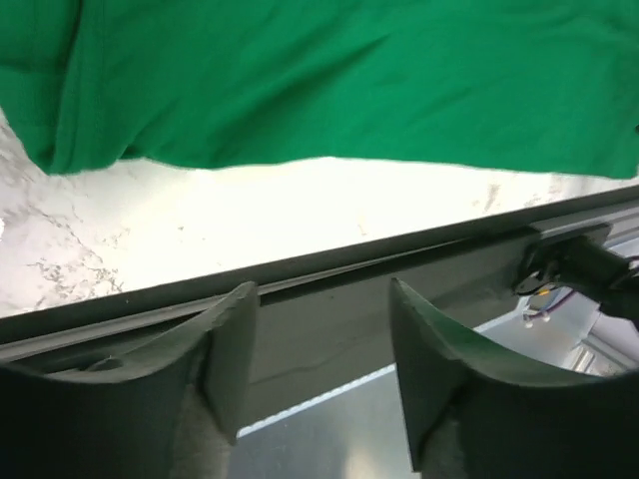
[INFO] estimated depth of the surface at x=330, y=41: 187 mm
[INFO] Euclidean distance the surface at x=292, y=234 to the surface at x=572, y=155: 315 mm
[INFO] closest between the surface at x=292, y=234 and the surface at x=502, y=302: the surface at x=292, y=234
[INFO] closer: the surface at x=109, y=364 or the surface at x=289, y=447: the surface at x=109, y=364
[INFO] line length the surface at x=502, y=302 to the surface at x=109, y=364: 472 mm
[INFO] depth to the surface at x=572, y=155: 389 mm
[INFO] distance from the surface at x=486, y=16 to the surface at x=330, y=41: 116 mm
